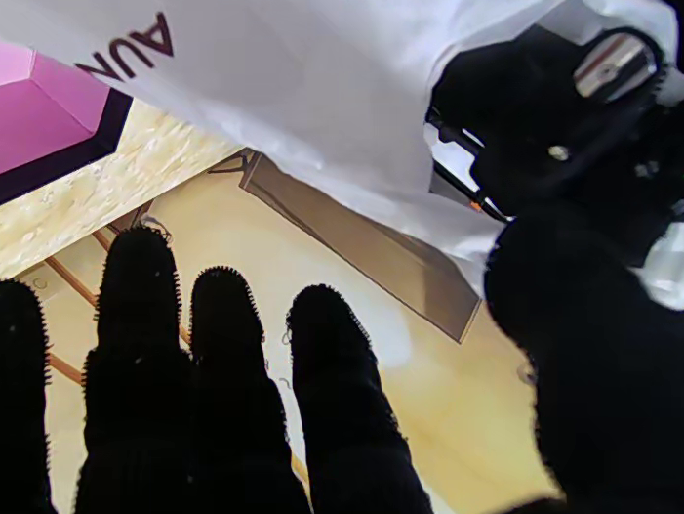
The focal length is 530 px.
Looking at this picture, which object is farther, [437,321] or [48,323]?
[437,321]

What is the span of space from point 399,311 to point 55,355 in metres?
0.432

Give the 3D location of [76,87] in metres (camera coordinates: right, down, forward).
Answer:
(-0.151, -0.096, 0.285)

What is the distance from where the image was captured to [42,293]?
517 mm

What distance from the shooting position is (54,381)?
0.469 m

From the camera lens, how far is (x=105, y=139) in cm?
29.8

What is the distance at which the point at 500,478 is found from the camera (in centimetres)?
63.3

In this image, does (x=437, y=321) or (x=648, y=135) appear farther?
(x=437, y=321)

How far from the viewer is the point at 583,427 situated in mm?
63

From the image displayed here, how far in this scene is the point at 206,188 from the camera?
0.730m

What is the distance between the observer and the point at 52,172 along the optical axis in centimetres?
26.9

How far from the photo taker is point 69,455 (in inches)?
17.17

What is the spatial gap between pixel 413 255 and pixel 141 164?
1.483 feet

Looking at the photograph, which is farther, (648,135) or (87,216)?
(87,216)

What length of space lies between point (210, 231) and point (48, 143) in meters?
0.402

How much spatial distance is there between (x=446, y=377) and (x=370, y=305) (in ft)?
0.426

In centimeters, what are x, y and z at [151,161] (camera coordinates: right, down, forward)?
(-20.8, -10.4, 55.8)
